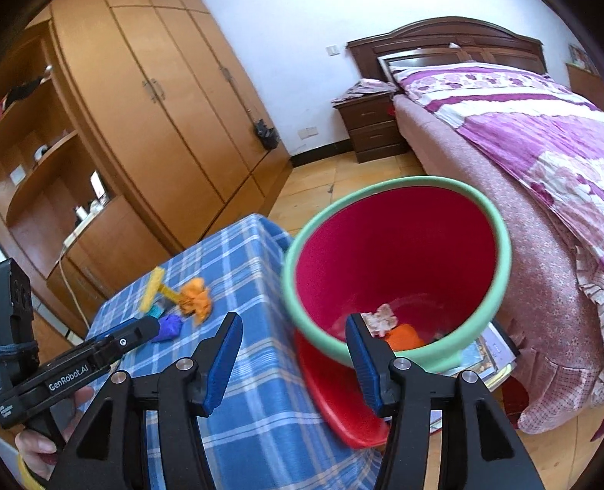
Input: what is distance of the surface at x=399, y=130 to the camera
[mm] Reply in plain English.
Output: Relative to the camera, the surface at x=399, y=130 sits at a depth of 1527 mm.
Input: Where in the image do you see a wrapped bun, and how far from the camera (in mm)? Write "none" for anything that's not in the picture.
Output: none
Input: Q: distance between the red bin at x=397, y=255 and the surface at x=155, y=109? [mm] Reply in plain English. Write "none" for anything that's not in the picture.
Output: The distance separating the red bin at x=397, y=255 and the surface at x=155, y=109 is roughly 1174 mm.
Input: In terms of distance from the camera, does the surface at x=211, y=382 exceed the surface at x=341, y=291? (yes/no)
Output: No
